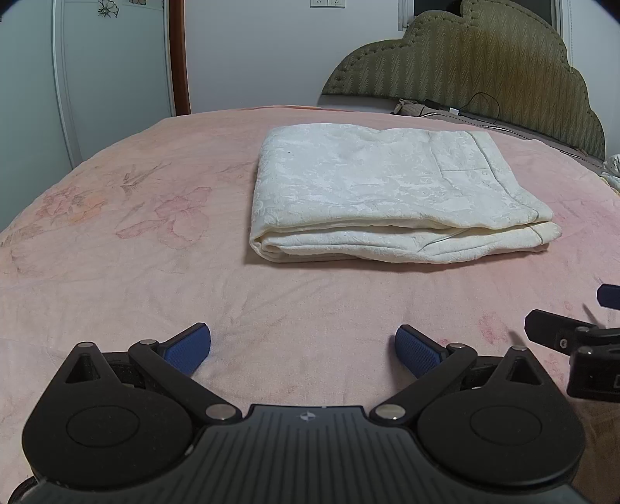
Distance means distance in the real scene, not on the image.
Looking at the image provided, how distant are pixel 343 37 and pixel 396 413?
61.26 inches

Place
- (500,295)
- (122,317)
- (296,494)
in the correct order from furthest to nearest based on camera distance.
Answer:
(500,295) → (122,317) → (296,494)

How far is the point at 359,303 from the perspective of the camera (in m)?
0.155

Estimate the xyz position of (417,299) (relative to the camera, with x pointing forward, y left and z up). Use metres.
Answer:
(0.157, -0.063, -0.022)

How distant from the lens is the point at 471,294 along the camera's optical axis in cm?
15.9

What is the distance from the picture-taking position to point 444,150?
289 mm

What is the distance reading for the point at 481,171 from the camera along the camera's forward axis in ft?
0.829

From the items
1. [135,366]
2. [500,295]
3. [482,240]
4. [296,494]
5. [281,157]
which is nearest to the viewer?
[296,494]

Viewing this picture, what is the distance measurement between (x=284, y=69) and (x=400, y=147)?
1.290 m

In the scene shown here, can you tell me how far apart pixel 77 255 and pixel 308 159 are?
0.200 meters

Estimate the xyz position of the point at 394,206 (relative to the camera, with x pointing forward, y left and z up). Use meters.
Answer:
(0.178, -0.055, 0.035)

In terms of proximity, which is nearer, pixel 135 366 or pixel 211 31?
pixel 135 366

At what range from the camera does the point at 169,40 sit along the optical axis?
1.045 metres

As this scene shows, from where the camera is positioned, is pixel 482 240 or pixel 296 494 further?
pixel 482 240

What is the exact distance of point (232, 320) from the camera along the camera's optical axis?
0.144 m

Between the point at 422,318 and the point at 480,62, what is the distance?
5.321 ft

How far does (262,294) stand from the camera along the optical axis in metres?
0.158

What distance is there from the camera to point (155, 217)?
0.213m

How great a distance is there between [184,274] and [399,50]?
4.870ft

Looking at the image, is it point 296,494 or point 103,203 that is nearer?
point 296,494

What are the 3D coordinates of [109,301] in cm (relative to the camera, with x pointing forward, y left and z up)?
(14.5, 11.9, -2.4)

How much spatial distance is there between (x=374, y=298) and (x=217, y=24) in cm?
162.2

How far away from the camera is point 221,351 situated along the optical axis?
0.427ft
